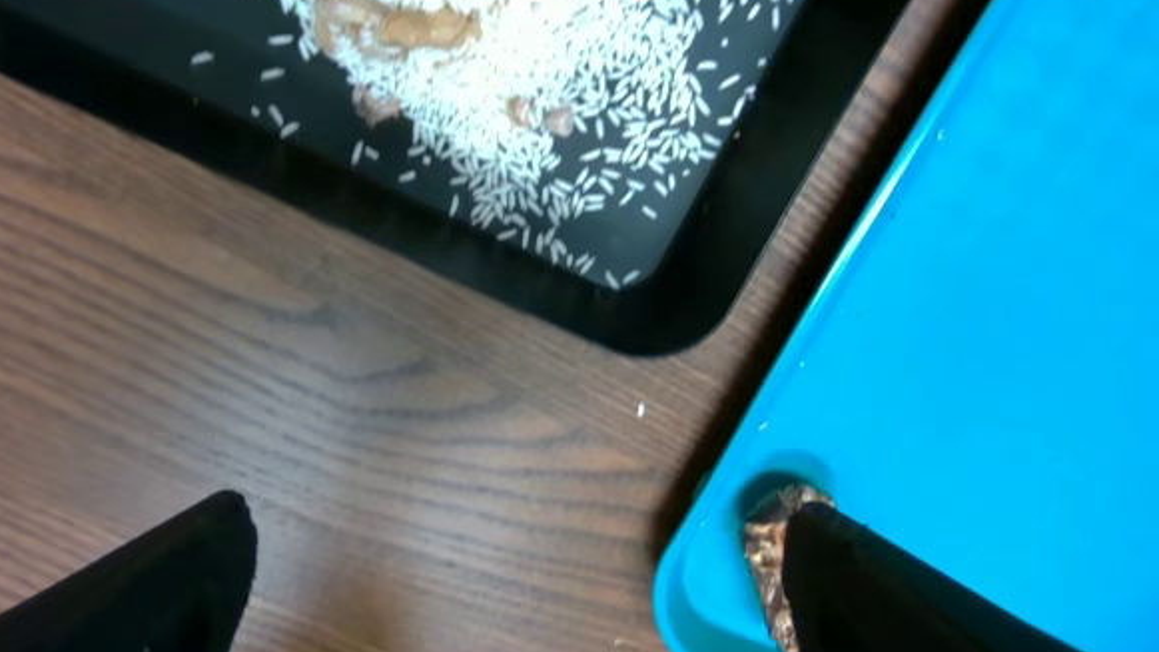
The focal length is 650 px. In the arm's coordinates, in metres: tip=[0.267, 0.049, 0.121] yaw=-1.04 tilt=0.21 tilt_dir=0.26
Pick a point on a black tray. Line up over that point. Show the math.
Black tray: at (118, 4)
Going straight down, the gripper lands at: (498, 303)
Offset right in the image ≈ -0.112 m
Offset up in the image ≈ 0.091 m
Image right, in the arm's axes = (cos(yaw), sin(yaw)) = (cos(-1.04), sin(-1.04)) = (0.506, -0.862)
Image up, in the arm's axes = (-sin(yaw), cos(yaw)) = (0.862, 0.506)
Move = offset right × image right + offset up × image up = -0.112 × (0.506, -0.862) + 0.091 × (0.862, 0.506) = (0.022, 0.143) m
Goal = tip + move = (0.267, 0.049) + (0.022, 0.143) = (0.289, 0.192) m
Length of the move = √(0.022² + 0.143²) = 0.145 m
Already lined up (within 0.02 m)? 0.145 ≥ 0.02, so no
